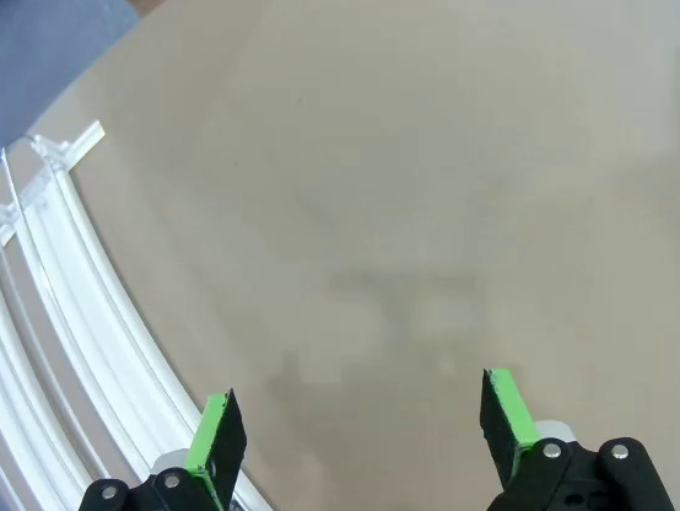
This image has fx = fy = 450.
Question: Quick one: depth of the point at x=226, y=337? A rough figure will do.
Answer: The point at x=226, y=337 is at a depth of 26 cm.

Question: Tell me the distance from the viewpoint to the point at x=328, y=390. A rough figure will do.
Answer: In camera coordinates, the point at x=328, y=390 has a depth of 24 cm.

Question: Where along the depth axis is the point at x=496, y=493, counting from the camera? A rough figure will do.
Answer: The picture puts the point at x=496, y=493 at a depth of 22 cm.

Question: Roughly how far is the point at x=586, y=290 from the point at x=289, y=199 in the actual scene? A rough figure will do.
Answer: The distance from the point at x=586, y=290 to the point at x=289, y=199 is 18 cm.

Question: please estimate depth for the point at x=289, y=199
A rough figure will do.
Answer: Measured from the camera, the point at x=289, y=199 is 26 cm away.

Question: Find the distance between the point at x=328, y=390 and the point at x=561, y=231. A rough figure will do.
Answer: The vector from the point at x=328, y=390 to the point at x=561, y=231 has a length of 16 cm.

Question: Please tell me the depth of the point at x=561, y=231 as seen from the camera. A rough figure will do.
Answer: From the lens, the point at x=561, y=231 is about 24 cm away.

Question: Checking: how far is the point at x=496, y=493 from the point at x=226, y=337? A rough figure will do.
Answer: Between the point at x=496, y=493 and the point at x=226, y=337, the distance is 18 cm.

